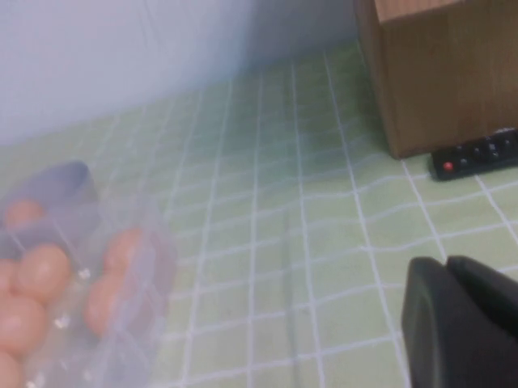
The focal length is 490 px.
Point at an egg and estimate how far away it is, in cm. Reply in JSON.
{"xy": [44, 274], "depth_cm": 41.7}
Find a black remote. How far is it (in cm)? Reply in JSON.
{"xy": [491, 153], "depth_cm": 39.0}
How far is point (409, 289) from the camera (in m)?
0.117
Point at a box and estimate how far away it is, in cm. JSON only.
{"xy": [441, 56], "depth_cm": 37.7}
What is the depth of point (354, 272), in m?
0.352
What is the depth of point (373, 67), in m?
0.427
